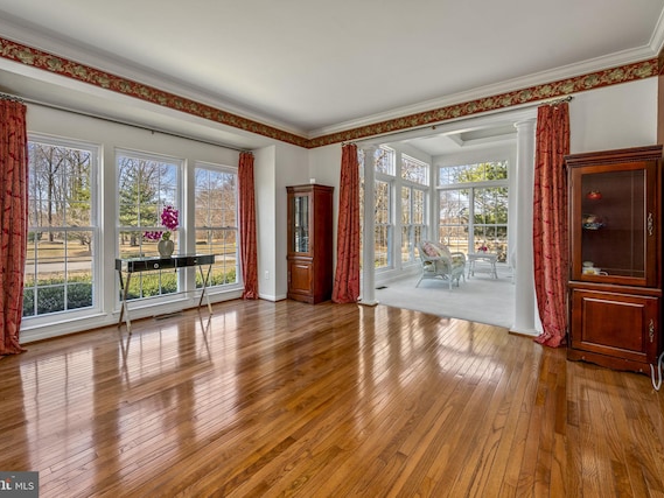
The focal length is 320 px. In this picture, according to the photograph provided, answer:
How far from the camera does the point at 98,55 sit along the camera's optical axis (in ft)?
10.1

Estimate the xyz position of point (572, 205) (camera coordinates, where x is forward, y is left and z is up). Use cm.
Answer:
(291, -215, 38)

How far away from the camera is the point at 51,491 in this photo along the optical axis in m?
1.45

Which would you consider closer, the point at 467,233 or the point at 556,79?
the point at 556,79

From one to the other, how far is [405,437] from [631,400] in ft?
5.61

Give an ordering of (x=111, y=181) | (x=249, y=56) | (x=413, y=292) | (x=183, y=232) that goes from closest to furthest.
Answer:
(x=249, y=56), (x=111, y=181), (x=183, y=232), (x=413, y=292)

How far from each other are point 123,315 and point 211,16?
3444mm

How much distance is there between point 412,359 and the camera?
2962 millimetres

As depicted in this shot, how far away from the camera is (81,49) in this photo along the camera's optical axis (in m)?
2.98

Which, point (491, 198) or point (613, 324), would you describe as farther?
point (491, 198)

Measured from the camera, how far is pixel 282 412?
2110mm

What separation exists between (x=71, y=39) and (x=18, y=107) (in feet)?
2.89

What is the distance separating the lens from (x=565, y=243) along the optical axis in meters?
3.28

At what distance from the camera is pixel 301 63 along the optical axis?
3.26 meters

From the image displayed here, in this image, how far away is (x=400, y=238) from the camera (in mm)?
7554

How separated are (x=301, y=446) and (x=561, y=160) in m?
3.49

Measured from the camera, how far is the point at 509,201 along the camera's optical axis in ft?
25.2

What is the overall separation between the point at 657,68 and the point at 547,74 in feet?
2.78

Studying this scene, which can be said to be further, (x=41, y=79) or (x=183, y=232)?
(x=183, y=232)

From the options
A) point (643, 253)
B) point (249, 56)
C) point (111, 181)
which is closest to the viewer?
point (643, 253)

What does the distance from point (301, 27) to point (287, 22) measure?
0.12 m

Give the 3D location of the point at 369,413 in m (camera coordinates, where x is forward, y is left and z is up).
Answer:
(2.09, -0.24, -1.06)

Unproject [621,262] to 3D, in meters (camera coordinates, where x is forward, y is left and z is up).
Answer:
(2.78, -2.47, -0.12)
